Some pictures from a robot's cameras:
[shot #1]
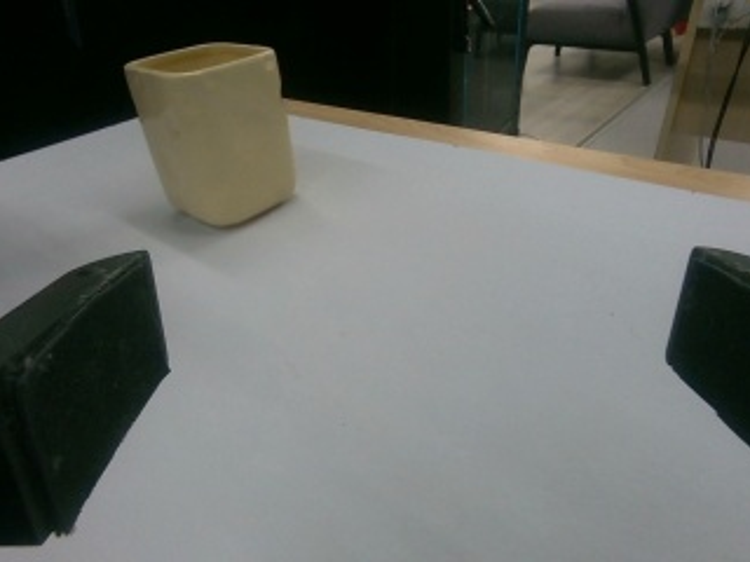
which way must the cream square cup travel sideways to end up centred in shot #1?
right
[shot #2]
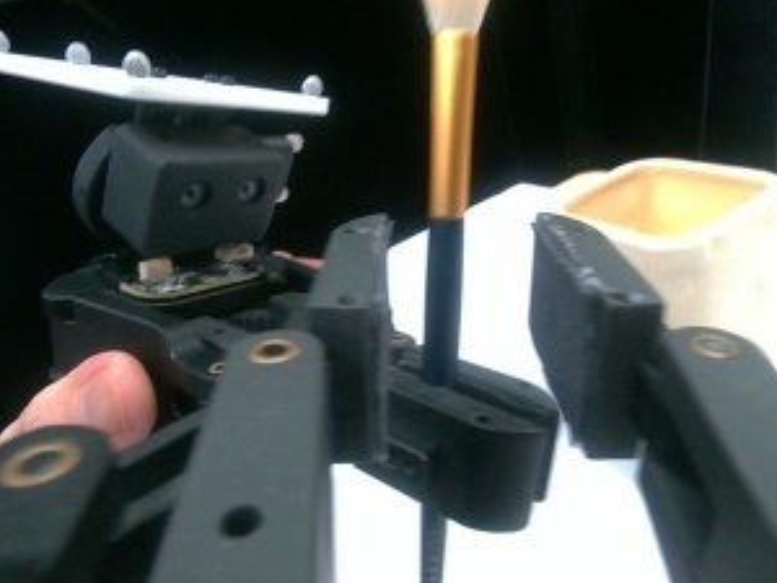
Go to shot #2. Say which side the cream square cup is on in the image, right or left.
right
